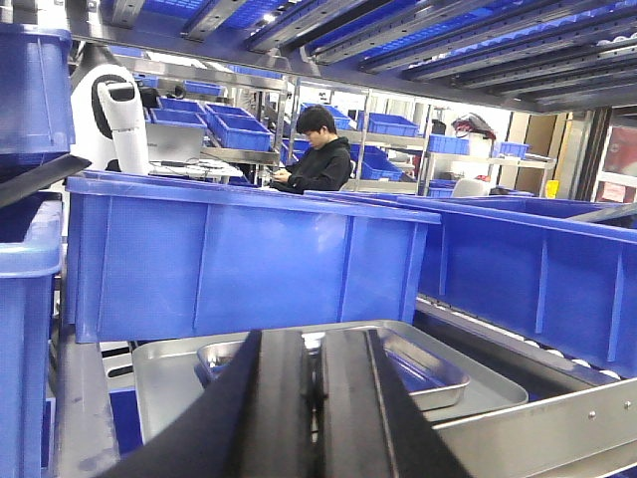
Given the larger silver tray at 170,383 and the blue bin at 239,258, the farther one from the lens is the blue bin.
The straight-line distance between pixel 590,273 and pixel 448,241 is 24.4 cm.
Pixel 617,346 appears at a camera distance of 58.6 cm.
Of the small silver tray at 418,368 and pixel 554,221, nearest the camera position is the small silver tray at 418,368.
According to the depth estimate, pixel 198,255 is 55.8 cm from the camera.
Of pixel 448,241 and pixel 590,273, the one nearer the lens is pixel 590,273.
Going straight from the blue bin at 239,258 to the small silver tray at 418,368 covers 24.2 cm.
